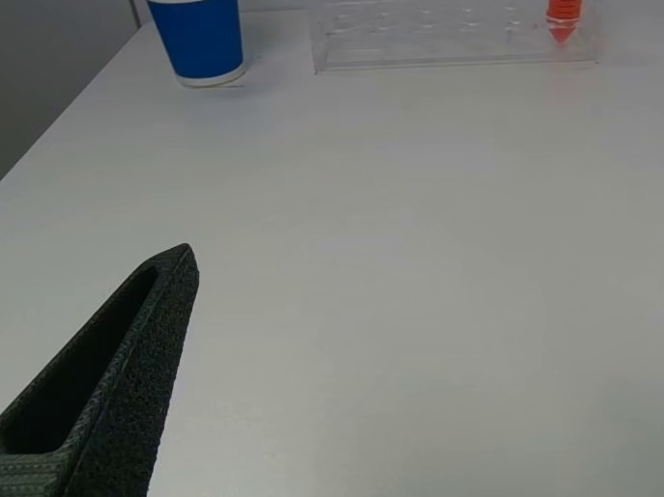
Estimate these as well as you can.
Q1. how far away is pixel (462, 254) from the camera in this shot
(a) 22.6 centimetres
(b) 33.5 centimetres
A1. b

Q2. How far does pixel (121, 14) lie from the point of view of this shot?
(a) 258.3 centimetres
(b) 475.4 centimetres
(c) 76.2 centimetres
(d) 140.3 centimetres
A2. c

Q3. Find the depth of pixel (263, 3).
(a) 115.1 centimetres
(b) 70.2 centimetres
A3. b

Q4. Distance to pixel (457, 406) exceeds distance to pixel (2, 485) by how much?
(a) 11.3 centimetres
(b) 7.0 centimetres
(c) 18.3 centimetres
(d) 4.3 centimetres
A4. c

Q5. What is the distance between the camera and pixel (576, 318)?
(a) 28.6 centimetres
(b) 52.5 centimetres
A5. a

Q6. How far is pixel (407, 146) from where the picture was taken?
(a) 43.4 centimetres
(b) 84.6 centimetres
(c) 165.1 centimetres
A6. a

